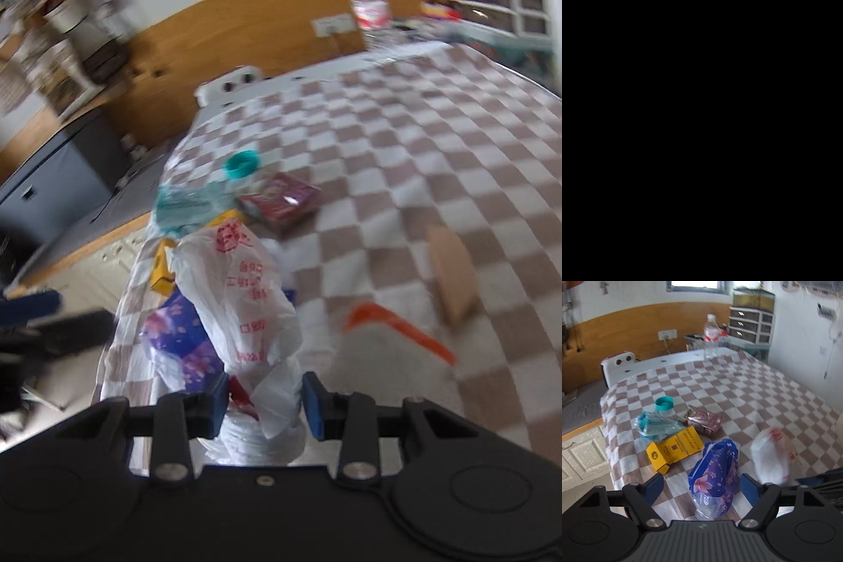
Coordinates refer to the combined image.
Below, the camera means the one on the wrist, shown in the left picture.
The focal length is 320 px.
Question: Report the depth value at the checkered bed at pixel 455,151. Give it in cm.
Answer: 29.6 cm from the camera.

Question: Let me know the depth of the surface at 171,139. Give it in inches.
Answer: Depth: 52.2 in.

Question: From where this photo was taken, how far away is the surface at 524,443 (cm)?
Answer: The depth is 12.6 cm.

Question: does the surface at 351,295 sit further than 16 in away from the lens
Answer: No.

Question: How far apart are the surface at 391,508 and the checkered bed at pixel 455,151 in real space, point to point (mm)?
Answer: Just about 356 mm.

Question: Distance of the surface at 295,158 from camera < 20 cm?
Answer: No.

